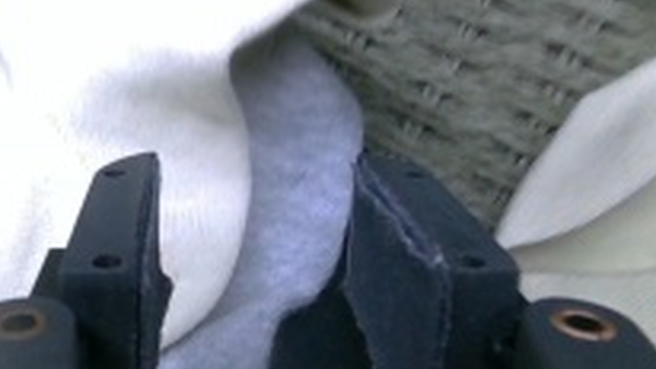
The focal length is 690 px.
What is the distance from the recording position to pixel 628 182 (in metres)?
0.163

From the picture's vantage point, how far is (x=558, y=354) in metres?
0.071

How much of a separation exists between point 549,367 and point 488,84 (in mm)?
131

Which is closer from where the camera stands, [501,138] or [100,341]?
[100,341]

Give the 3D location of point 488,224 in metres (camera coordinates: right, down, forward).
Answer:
(0.038, 0.010, 0.181)

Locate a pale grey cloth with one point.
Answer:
(288, 249)

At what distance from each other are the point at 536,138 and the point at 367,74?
0.149 feet

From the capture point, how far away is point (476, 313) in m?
0.079

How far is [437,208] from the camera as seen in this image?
0.093 metres

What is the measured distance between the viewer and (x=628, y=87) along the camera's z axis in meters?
0.163

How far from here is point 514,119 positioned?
18.9 cm

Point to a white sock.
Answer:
(113, 58)

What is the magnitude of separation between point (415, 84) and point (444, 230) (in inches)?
4.32

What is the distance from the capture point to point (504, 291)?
3.12 inches

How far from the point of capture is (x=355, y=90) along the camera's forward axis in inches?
7.56

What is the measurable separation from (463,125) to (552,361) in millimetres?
123

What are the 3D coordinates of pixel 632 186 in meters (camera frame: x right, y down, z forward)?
(0.064, 0.000, 0.163)

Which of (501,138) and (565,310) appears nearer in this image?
(565,310)
